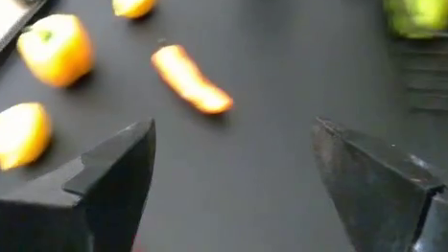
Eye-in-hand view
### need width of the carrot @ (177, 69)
3.8 cm.

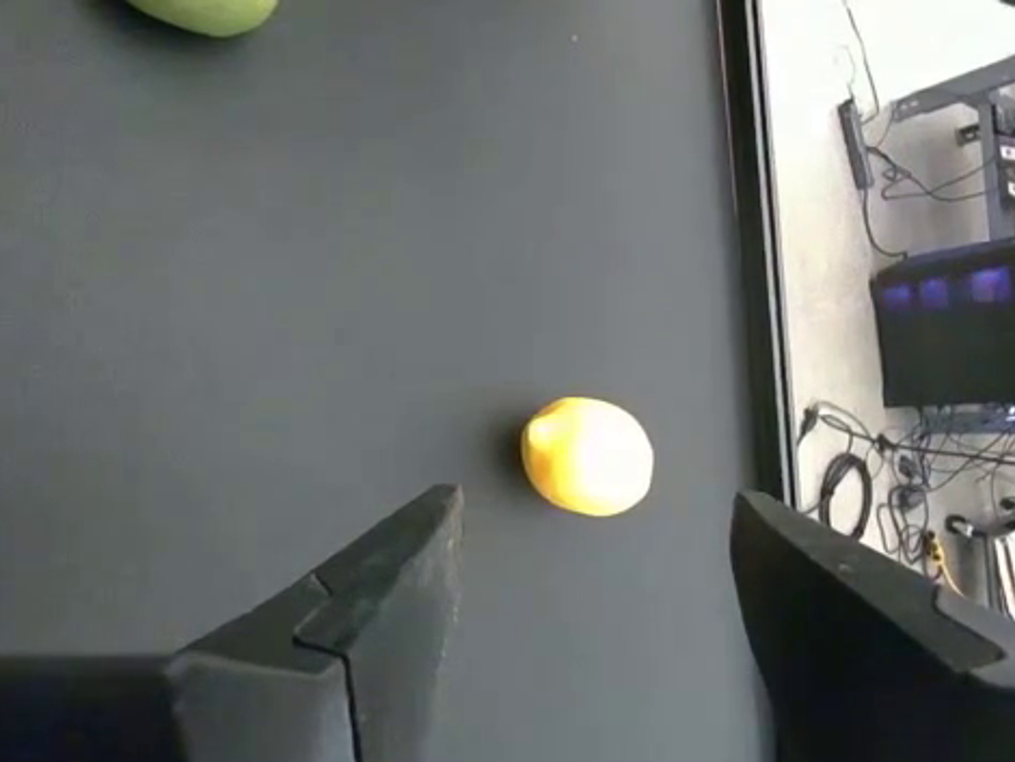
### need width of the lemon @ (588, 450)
6.3 cm.

